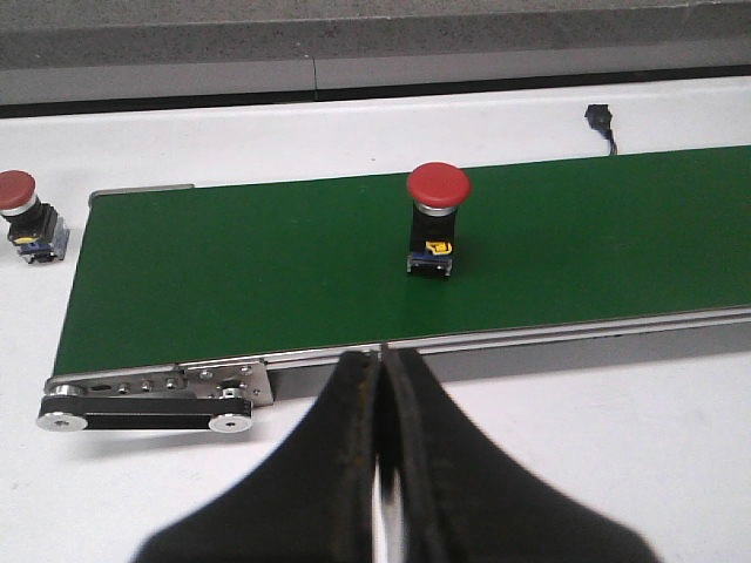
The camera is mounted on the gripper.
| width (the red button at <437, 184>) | 0.04 m |
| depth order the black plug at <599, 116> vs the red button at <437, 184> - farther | the black plug |
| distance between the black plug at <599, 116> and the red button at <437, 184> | 0.32 m |
